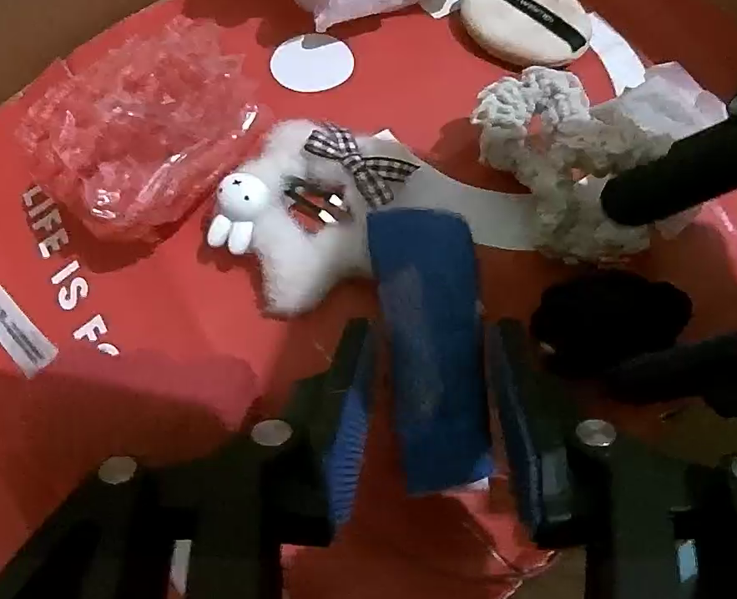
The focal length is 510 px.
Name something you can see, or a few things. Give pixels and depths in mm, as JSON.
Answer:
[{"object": "puff", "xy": [526, 17], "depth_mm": 171}, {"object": "plush", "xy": [300, 214], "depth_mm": 148}]

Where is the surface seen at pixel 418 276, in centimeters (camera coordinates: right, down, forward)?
(1.3, -0.6, 13.0)

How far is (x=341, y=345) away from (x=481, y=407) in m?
0.041

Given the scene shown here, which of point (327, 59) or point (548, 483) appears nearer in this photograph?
point (548, 483)

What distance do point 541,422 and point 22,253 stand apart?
176 mm

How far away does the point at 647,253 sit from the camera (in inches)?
6.11

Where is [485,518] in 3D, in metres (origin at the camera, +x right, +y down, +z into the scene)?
(0.030, 0.062, 0.132)

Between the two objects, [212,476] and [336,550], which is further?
[336,550]

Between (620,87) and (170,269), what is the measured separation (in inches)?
7.12

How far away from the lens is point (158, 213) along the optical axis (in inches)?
5.32

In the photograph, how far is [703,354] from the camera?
8.8cm

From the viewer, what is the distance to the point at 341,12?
0.166 m

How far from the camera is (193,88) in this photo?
0.122m

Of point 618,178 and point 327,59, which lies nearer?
point 618,178

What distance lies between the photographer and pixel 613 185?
0.123 meters

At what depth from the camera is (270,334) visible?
14.9 centimetres

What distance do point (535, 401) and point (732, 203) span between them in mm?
140

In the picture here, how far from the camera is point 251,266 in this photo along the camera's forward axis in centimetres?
15.4
